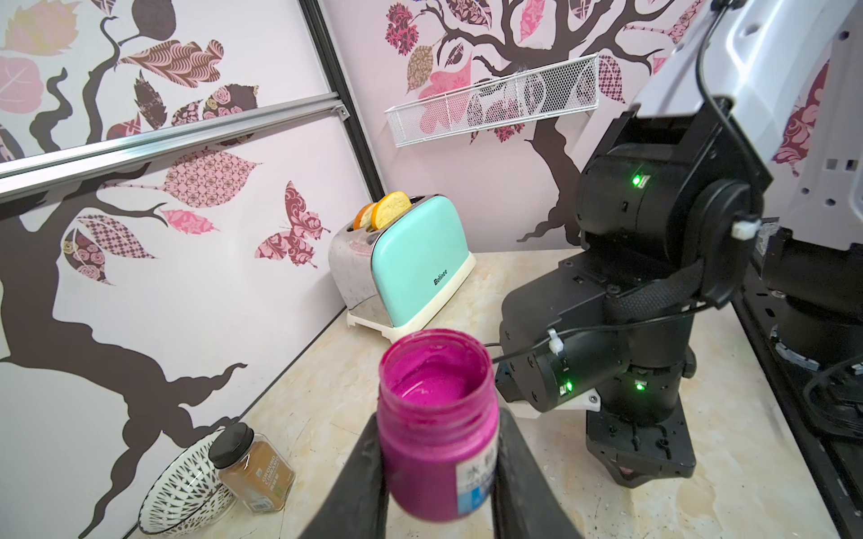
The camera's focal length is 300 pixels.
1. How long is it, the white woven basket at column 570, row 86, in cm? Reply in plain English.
At its longest, the white woven basket at column 570, row 86 measures roughly 46.0 cm.
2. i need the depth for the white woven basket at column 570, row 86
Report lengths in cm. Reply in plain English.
From where the picture was taken, the white woven basket at column 570, row 86 is about 56.7 cm away.
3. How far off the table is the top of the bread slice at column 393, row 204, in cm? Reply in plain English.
The top of the bread slice at column 393, row 204 is 22.1 cm above the table.
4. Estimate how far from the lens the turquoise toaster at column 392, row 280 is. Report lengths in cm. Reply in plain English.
The turquoise toaster at column 392, row 280 sits 50.9 cm from the camera.
